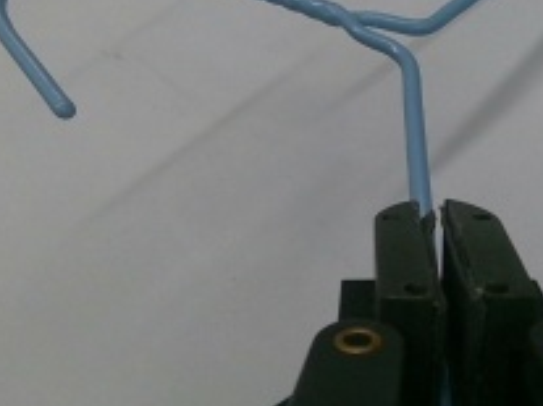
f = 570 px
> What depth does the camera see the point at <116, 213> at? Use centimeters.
Roughly 21.0 centimeters.
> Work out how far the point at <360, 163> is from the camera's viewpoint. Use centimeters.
Roughly 18.7 centimeters.
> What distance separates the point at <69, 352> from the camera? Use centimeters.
Roughly 19.0 centimeters.
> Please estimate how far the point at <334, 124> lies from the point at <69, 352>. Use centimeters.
Roughly 11.2 centimeters.
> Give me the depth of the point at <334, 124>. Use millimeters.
Roughly 197 millimeters.
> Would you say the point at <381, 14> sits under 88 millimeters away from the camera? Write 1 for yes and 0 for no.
0
